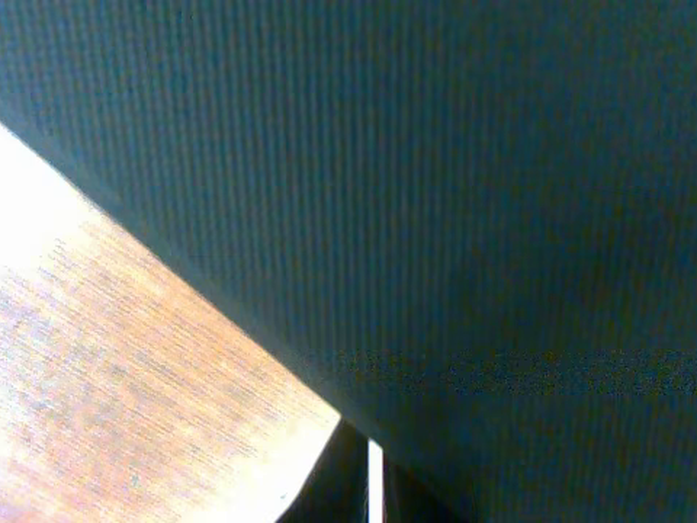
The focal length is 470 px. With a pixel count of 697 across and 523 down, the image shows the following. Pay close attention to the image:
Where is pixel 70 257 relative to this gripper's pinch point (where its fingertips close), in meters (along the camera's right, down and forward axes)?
(-0.087, -0.036, 0.049)

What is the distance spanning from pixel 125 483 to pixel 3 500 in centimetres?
4.5

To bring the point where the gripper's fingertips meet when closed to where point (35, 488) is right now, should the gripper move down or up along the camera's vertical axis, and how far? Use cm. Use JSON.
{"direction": "down", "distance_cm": 4.3}

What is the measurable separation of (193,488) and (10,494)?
64 millimetres

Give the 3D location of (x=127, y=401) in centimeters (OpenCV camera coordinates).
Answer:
(-7.0, 4.5, 15.3)

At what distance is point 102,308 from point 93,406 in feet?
0.11

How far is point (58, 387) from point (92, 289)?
3.6cm

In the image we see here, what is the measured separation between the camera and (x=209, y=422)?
15.2cm

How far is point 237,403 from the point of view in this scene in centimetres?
15.0

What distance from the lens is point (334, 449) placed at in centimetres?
7.4

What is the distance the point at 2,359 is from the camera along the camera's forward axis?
154 millimetres

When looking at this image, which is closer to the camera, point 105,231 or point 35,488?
point 105,231

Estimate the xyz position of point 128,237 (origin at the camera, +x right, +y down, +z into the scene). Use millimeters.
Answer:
(-64, -7, 140)

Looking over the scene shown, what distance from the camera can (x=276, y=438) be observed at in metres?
0.15

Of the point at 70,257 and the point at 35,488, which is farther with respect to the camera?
the point at 35,488

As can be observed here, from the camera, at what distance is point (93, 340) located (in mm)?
149

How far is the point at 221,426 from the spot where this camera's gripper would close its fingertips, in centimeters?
7.6

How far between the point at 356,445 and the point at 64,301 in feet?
0.38

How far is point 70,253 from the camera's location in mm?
143

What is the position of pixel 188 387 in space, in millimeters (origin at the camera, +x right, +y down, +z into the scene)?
(-50, 39, 150)

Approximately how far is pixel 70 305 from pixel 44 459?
0.06 m

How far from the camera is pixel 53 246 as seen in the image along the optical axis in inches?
5.64

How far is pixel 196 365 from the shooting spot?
0.486 ft
